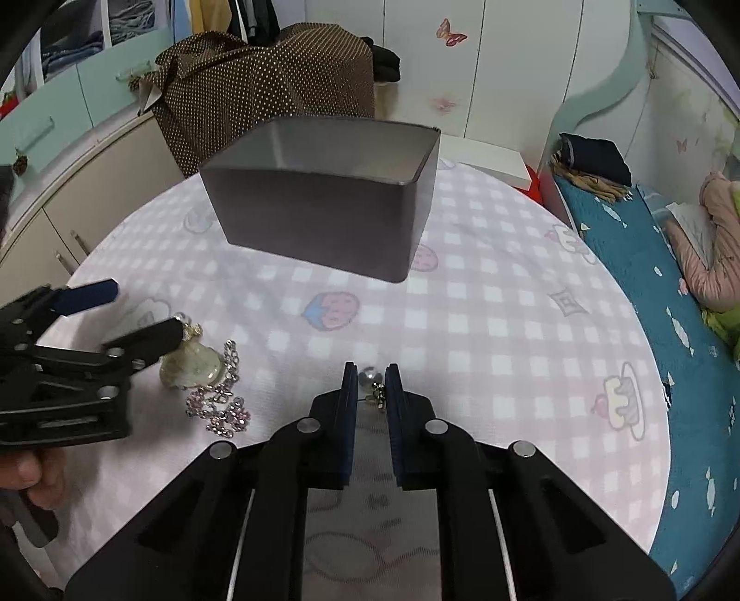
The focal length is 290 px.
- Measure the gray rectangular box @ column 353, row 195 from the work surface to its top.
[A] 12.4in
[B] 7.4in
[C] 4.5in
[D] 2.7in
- D
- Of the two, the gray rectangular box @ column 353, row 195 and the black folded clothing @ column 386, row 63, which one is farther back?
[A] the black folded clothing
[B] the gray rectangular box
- A
